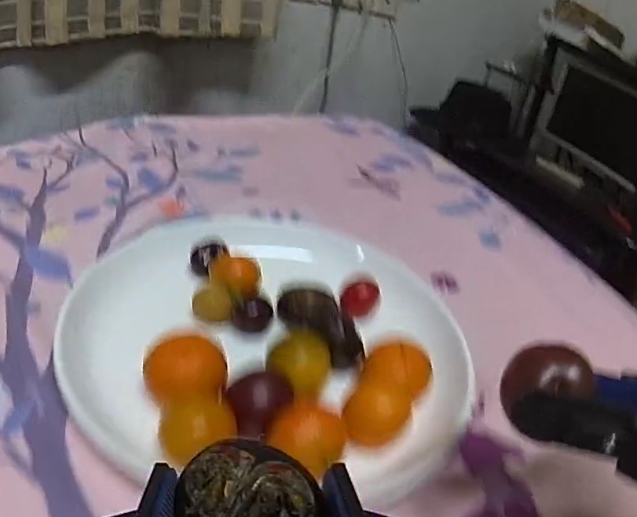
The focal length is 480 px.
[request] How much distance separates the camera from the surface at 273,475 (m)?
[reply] About 0.103 m
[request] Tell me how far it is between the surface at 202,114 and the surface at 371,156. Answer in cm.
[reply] About 58.1 cm
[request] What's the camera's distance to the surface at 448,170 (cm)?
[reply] About 64.6 cm
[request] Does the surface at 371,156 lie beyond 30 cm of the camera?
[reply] Yes
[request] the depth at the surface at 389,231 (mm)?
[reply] About 485 mm
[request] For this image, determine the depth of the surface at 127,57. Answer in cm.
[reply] About 91.4 cm
